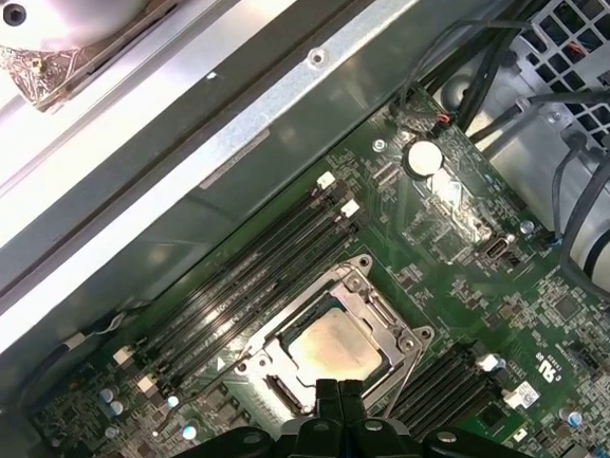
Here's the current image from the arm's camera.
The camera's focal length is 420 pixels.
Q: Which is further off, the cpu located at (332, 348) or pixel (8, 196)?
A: Pixel (8, 196).
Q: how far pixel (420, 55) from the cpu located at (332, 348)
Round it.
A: 16 centimeters.
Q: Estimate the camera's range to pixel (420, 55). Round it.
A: 21 centimeters.
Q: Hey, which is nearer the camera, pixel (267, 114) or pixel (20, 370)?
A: Pixel (267, 114).
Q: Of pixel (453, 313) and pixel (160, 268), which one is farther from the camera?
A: Pixel (453, 313).
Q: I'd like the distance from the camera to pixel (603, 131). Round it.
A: 24 centimeters.
